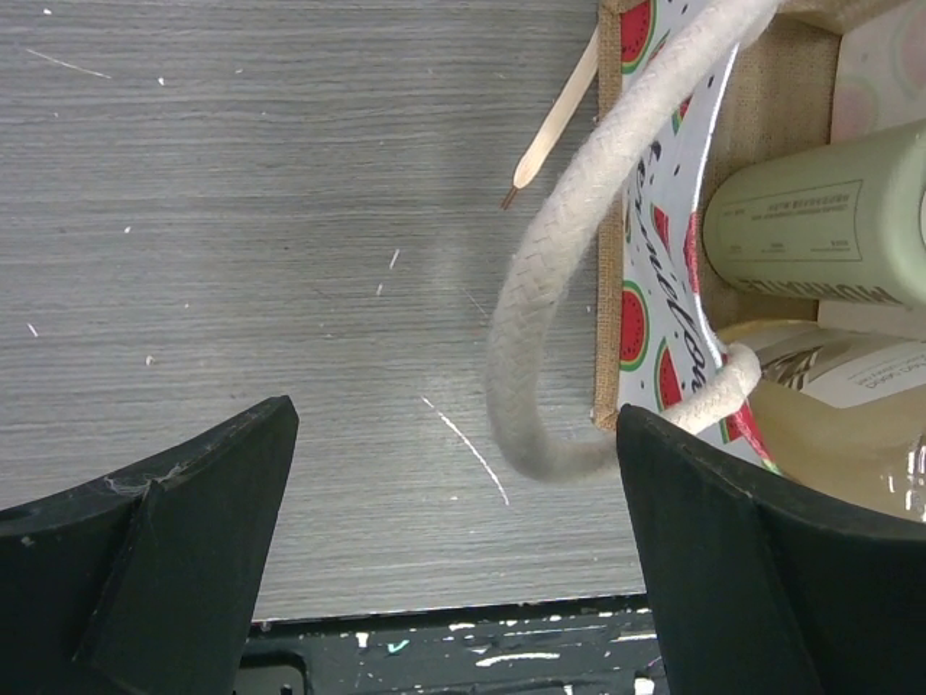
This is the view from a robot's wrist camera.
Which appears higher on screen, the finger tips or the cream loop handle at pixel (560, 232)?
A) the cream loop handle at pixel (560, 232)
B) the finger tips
A

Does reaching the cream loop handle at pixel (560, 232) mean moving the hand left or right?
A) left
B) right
B

